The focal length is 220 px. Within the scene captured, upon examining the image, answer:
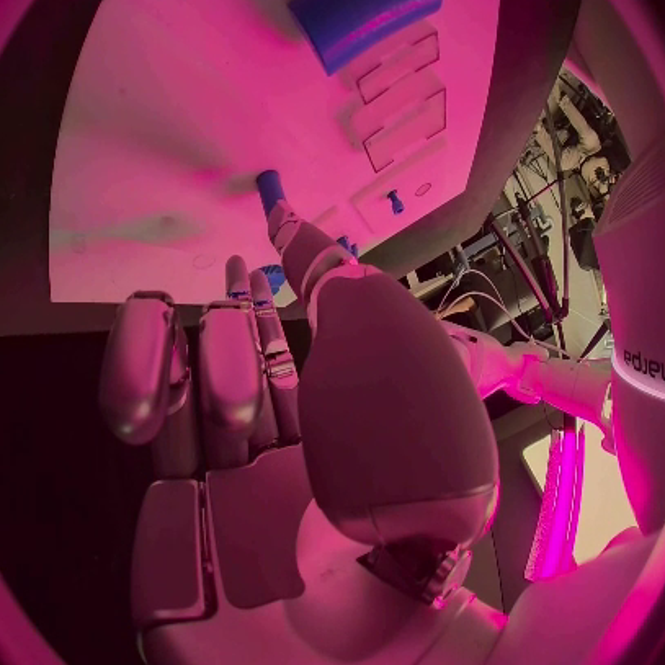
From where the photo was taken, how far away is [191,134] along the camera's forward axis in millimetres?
85

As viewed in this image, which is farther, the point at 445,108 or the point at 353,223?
the point at 353,223

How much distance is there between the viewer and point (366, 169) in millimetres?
180

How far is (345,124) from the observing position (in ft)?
0.42

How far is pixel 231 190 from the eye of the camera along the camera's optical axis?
13.5 cm

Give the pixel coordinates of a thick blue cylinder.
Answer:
(363, 0)

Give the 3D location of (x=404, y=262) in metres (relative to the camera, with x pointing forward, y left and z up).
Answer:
(0.558, -0.194, 0.148)

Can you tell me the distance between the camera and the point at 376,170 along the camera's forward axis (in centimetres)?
15.8

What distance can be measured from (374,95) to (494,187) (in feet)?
1.31

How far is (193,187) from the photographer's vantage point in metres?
0.12

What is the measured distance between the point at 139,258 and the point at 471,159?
391 millimetres

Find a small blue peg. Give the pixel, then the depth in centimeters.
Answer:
(270,187), 12.6 centimeters

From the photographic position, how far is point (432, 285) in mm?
1590

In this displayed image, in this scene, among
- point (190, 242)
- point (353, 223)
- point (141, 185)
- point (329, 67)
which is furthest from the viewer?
point (353, 223)

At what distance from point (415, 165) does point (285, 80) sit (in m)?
0.16

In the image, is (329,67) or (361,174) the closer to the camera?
(329,67)

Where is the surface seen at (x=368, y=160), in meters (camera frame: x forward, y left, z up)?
(0.172, -0.034, 0.123)

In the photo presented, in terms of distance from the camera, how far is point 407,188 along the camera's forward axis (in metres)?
0.23

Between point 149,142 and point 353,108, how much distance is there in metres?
0.13
